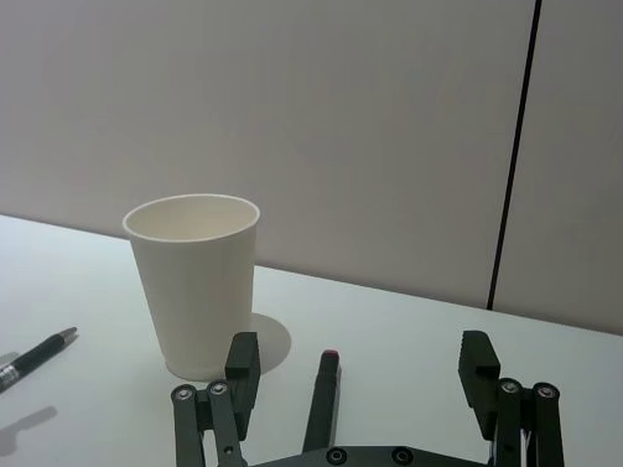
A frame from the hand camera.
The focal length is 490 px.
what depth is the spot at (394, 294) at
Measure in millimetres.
452 millimetres
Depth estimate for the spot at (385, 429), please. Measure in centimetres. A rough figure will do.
30 centimetres
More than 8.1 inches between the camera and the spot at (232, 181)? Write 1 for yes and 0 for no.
1
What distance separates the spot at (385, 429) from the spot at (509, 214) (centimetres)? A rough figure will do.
20 centimetres
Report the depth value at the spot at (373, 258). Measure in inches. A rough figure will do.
18 inches
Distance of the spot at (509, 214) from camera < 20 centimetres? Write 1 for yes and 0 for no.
0
